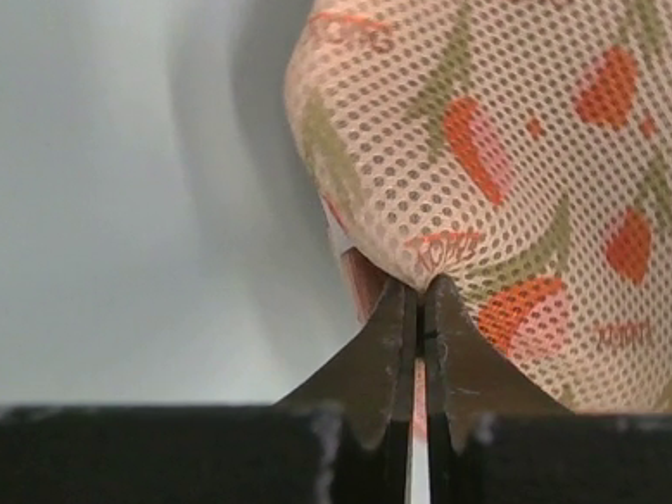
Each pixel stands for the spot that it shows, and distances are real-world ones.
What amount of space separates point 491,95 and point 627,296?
0.196 ft

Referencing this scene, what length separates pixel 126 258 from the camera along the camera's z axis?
0.17m

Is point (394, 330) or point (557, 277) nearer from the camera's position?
point (394, 330)

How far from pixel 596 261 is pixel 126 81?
12.0 centimetres

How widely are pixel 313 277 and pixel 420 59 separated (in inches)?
2.84

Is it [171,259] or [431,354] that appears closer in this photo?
[431,354]

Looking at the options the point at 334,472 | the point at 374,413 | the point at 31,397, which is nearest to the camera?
the point at 334,472

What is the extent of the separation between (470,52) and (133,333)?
10.6cm

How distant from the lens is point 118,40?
0.17 meters

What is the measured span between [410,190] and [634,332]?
0.233 feet

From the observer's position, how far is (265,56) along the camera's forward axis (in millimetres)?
179

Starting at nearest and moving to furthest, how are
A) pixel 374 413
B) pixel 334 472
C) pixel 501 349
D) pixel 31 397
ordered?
1. pixel 334 472
2. pixel 374 413
3. pixel 501 349
4. pixel 31 397

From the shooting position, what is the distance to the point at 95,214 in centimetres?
16.8

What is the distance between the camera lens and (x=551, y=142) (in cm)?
15.3

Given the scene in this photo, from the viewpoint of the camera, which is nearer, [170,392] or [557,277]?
[557,277]

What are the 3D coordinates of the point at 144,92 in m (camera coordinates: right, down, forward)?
(-0.046, -0.039, 0.168)

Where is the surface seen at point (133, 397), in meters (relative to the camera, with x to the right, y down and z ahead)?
(-0.049, 0.036, 0.176)

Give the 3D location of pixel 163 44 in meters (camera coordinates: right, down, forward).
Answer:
(-0.042, -0.051, 0.169)

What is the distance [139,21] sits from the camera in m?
0.17

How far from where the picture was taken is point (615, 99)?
0.16 metres

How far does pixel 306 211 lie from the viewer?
189mm

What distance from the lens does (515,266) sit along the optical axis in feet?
0.47

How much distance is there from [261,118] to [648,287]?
0.11 meters
